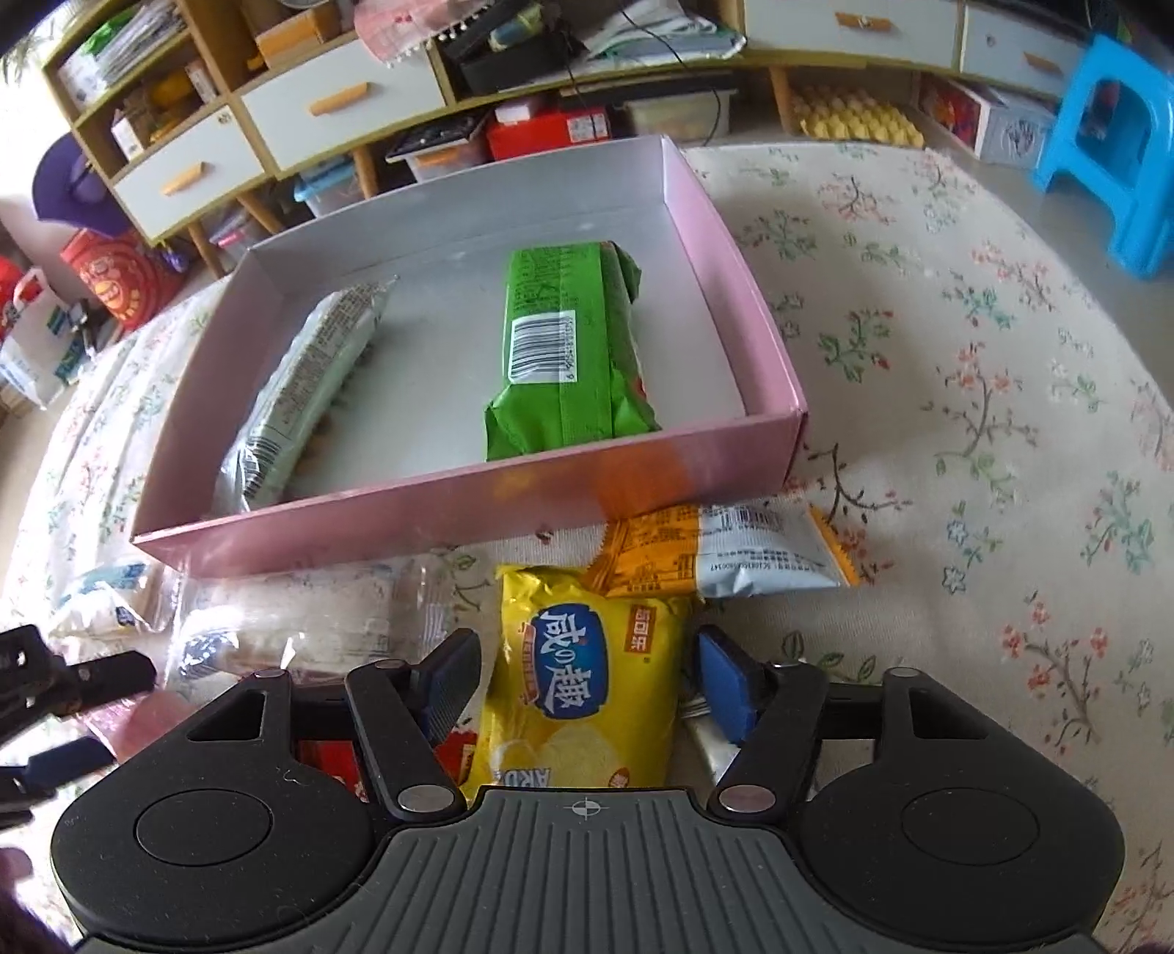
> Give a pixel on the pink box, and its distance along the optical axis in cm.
(478, 514), 17.0cm
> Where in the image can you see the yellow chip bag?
(588, 683)
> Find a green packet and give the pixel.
(566, 346)
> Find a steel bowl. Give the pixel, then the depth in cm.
I don't see the steel bowl anywhere in the frame.
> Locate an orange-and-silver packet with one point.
(734, 551)
